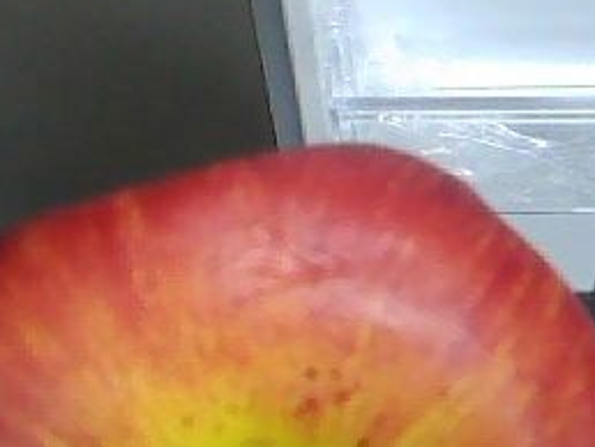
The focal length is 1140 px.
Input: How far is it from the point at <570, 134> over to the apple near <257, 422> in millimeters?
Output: 464
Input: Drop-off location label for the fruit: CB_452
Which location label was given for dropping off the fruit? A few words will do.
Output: Location CB_452
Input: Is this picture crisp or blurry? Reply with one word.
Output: Blurry
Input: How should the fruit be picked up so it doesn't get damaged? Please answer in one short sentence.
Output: Grip it gently around its sides with light, even pressure so it doesn't bruise.
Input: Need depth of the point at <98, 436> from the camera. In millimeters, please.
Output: 86
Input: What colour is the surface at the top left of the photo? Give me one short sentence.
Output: It is a dark grey.
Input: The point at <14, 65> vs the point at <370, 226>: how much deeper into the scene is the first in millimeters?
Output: 1526
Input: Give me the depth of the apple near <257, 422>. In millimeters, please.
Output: 88
